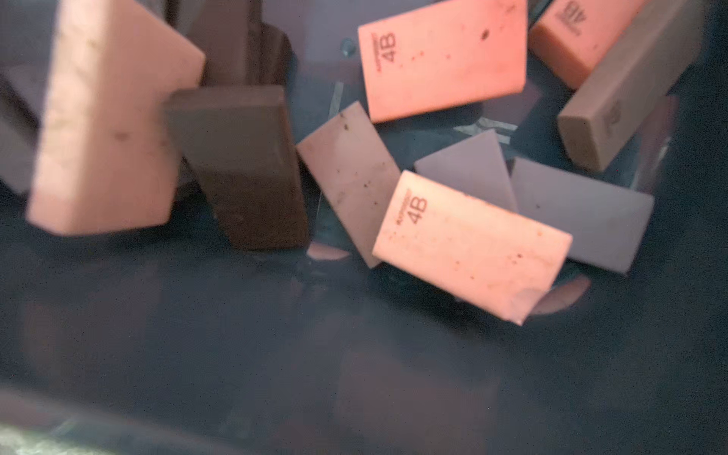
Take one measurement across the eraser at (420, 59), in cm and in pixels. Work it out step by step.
True size ~ 4.4 cm
Endpoints: (363, 72), (525, 37)
Size in the image = sqrt((525 - 363)**2 + (72 - 37)**2) = 166 px
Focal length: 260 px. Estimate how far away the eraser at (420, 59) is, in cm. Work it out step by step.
Depth = focal length * true size / size in the image = 260 * 4.4 / 166 = 6.9 cm
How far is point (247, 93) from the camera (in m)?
0.057
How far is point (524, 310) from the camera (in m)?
0.065
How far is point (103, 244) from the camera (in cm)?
6.3
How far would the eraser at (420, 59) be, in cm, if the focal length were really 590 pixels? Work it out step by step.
Depth = focal length * true size / size in the image = 590 * 4.4 / 166 = 15.6 cm
